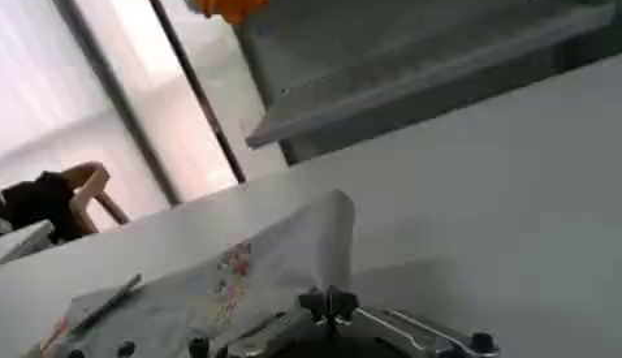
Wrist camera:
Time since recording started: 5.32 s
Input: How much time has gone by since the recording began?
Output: 5.32 s
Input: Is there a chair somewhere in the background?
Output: Yes, on the left.
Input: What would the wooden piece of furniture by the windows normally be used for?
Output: It is normally used for sitting on.
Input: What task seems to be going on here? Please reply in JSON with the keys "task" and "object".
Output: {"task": "handling or folding fabric", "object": "pale grey cloth with a colourful pattern"}
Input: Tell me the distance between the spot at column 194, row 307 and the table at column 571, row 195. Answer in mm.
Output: About 295 mm
